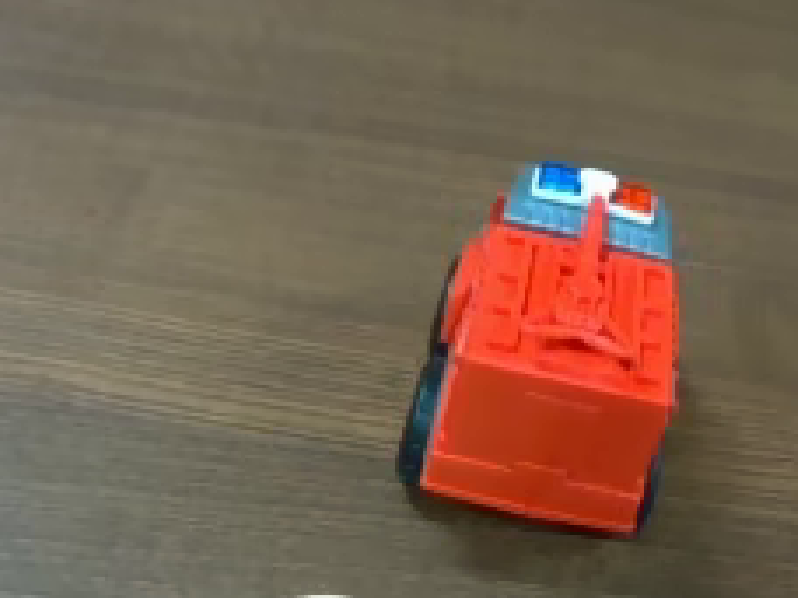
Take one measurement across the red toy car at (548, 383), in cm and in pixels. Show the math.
Actual size ≈ 8.3 cm
Endpoints: (516, 513), (601, 174)
Apparent size = sqrt((601 - 516)^2 + (513 - 174)^2) = 349 px
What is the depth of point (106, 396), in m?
0.287
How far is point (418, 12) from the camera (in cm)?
45.4
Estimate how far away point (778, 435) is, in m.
0.332
